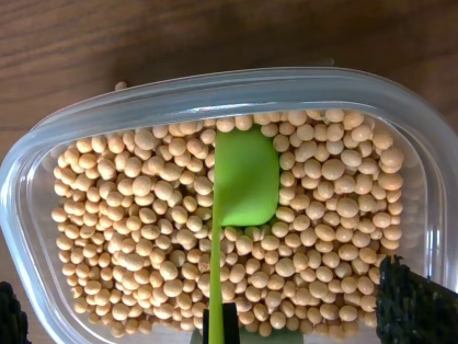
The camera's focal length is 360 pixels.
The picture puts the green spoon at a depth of 13 cm.
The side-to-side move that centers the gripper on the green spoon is 2 cm to the right.
